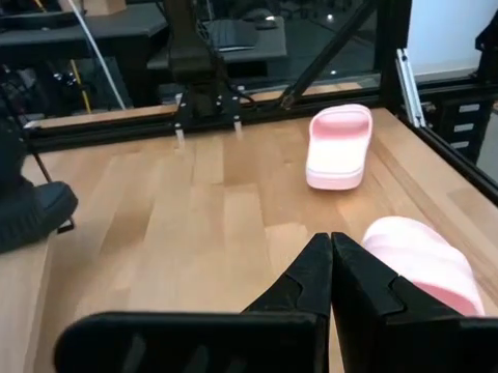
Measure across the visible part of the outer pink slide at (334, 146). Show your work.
Physical size ≈ 8.5 cm
Edge pixels: (309, 144), (367, 149)
Size in the image = sqrt((367 - 309)^2 + (149 - 144)^2) = 58 px
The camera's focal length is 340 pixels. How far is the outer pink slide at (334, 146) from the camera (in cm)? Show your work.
Depth = focal length * physical size / size in the image = 340 * 8.5 / 58 = 49.8 cm
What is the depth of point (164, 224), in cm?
41.6
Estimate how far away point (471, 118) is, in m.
0.708
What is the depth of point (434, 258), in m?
0.269
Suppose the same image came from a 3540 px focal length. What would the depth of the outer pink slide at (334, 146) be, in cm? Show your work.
Depth = focal length * physical size / size in the image = 3540 * 8.5 / 58 = 518.8 cm
